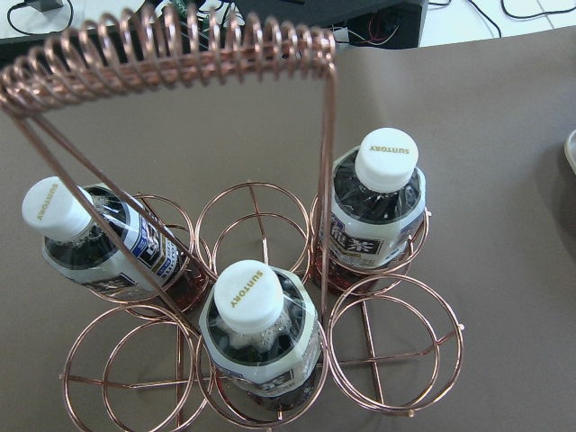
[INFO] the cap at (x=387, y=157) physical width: 2.9 cm
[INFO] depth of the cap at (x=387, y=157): 21.9 cm
